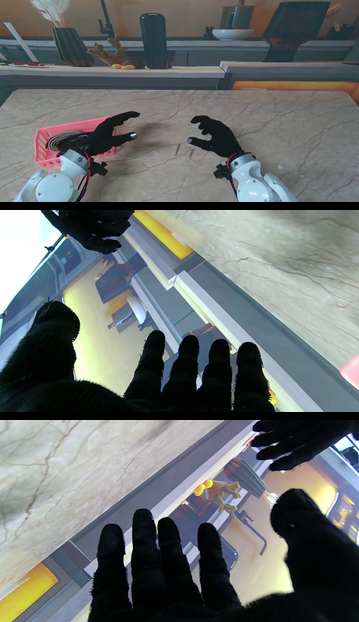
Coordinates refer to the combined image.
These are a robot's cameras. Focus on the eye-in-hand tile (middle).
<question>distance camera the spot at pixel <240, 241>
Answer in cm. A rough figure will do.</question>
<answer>That's 29 centimetres.</answer>
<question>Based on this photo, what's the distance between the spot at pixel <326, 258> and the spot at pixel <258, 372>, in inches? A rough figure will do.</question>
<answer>Approximately 7 inches.</answer>
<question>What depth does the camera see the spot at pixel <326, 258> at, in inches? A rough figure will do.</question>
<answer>7 inches or so.</answer>
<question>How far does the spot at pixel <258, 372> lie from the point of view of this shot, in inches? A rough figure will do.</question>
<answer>Around 4 inches.</answer>
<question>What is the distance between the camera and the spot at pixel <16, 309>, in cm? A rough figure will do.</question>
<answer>About 96 centimetres from the camera.</answer>
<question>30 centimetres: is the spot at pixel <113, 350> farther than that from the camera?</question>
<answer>yes</answer>
